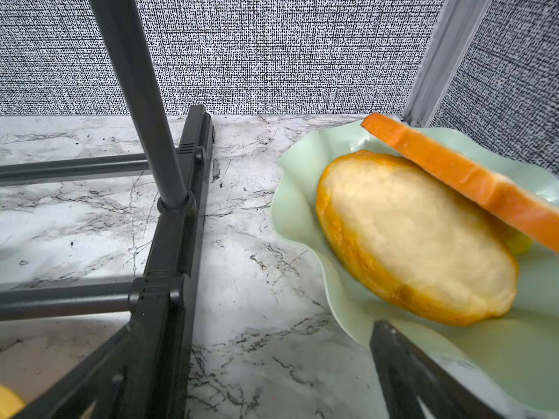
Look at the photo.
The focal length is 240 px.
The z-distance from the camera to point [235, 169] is 29.1 centimetres.
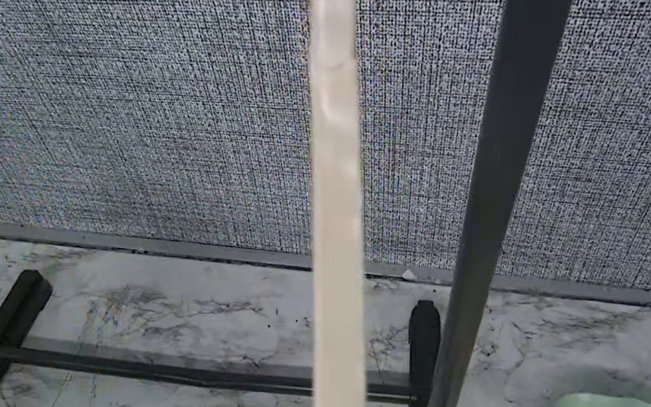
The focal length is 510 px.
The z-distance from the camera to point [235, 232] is 73.2 centimetres.
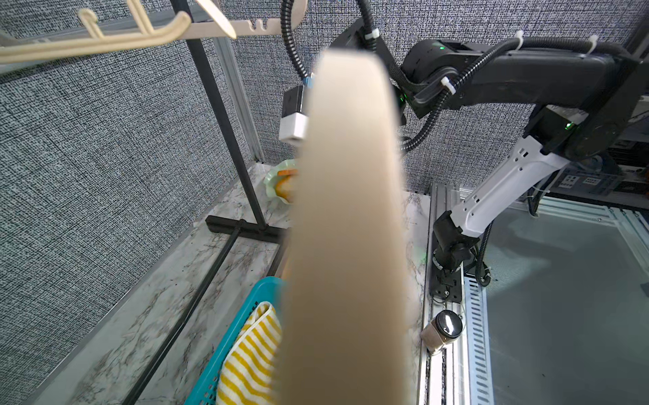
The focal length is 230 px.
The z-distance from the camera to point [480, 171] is 73.1 centimetres.
